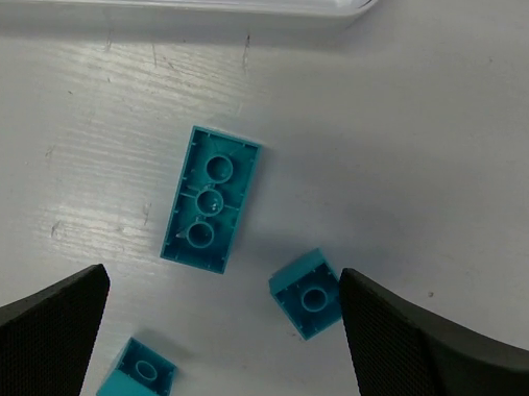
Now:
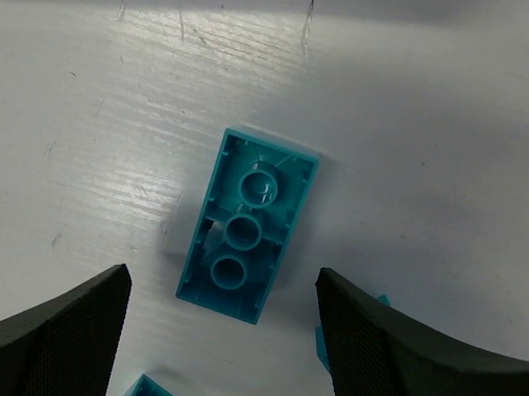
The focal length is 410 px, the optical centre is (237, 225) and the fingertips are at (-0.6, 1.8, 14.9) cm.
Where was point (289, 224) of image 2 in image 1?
[243, 193]
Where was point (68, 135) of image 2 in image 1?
[65, 140]
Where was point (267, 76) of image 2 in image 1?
[219, 90]
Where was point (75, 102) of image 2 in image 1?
[71, 114]
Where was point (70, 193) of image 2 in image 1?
[68, 186]
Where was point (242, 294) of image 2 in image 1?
[211, 250]
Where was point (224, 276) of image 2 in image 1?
[197, 238]
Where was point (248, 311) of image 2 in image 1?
[217, 263]
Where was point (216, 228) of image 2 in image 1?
[189, 202]
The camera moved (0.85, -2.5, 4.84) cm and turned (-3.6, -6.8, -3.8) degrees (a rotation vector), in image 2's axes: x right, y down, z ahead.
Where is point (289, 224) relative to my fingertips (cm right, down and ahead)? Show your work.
In image 1: (243, 193)
Lens distortion: small
With the camera's turn undone = (243, 193) rotated by (3.6, 6.8, 3.8) degrees = (295, 169)
Parallax in y = 169 − 224 = -55 px
Pixels from centre = 169 − 225 = -56 px
Depth = (focal length × move down − pixels from centre × move ahead) ÷ parallax = (410 × (-2.5) − (-56) × 4.84) ÷ (-55) = (-1025 − (-271.04)) ÷ (-55) = -753.96 ÷ (-55) = 13.7 cm
Right of the camera = (x − centre x) × depth ÷ focal length = (289 − 237) × 13.7 ÷ 410 = 1.7 cm
Down from the camera = (y − centre y) × depth ÷ focal length = (224 − 225) × 13.7 ÷ 410 = 0.0 cm
Offset = (right, down, depth) − fingertips = (1.7, 0.0, 13.7) − (-0.6, 1.8, 14.9) = (2.3, -1.8, -1.2) cm
Between the fingers? no
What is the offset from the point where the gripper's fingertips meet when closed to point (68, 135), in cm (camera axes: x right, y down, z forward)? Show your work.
In image 1: (65, 140)
Lens distortion: small
With the camera's turn undone = (65, 140) rotated by (3.6, 6.8, 3.8) degrees = (124, 107)
Parallax in x = 124 − 68 = 56 px
Pixels from centre = 124 − 237 = -113 px
Depth = (focal length × move right − pixels from centre × move ahead) ÷ parallax = (410 × 0.85 − (-113) × 4.84) ÷ 56 = (348.5 − (-546.92)) ÷ 56 = 895.42 ÷ 56 = 16.0 cm
Right of the camera = (x − centre x) × depth ÷ focal length = (68 − 237) × 16.0 ÷ 410 = -6.6 cm
Down from the camera = (y − centre y) × depth ÷ focal length = (135 − 225) × 16.0 ÷ 410 = -3.5 cm
Offset = (right, down, depth) − fingertips = (-6.6, -3.5, 16.0) − (-0.6, 1.8, 14.9) = (-6.0, -5.3, 1.1) cm
Between the fingers? no
